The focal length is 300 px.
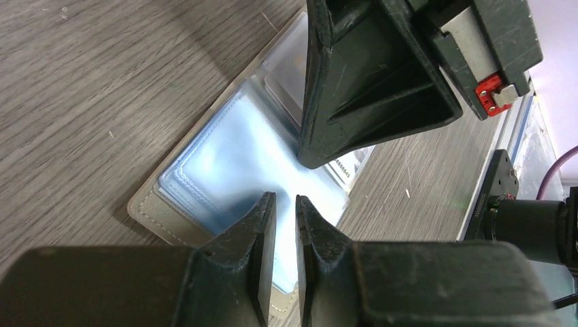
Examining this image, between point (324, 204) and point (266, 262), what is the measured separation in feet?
0.27

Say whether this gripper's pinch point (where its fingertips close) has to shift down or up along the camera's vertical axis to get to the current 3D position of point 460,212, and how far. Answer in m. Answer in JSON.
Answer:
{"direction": "down", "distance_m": 0.031}

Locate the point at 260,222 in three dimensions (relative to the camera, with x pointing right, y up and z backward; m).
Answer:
(-0.010, -0.020, -0.104)

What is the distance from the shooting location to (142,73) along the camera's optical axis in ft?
0.41

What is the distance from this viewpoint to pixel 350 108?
0.13m

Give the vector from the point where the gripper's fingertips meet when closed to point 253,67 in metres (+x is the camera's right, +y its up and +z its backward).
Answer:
(-0.016, 0.070, -0.008)

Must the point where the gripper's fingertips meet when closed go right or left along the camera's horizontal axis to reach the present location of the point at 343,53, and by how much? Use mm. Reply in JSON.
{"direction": "right", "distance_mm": 22}

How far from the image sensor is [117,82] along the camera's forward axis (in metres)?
0.12

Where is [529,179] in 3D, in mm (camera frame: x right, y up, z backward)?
(361, -21, -436)

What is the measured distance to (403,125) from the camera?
0.433 feet

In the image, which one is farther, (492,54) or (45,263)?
(492,54)

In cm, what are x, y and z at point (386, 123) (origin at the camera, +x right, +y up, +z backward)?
(4.6, 2.0, -13.8)

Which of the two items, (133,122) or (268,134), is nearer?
(133,122)

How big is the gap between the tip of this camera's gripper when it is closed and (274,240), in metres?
0.02

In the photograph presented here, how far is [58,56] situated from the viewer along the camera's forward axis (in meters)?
0.11

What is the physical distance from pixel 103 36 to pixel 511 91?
154 millimetres

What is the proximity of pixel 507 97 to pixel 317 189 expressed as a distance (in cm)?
10.1

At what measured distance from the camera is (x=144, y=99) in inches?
4.97

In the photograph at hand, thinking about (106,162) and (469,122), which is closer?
(106,162)

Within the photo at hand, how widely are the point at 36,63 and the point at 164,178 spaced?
6.0 centimetres

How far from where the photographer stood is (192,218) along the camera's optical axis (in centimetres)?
12.8

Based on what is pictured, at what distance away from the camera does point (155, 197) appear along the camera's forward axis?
0.12m

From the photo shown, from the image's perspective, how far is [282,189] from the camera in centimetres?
15.7

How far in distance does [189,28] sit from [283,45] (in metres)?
0.05

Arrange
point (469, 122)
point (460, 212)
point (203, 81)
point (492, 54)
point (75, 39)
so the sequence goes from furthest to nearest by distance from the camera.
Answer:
point (469, 122), point (460, 212), point (203, 81), point (75, 39), point (492, 54)

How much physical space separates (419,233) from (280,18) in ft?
0.66

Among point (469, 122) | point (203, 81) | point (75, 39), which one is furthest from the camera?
point (469, 122)
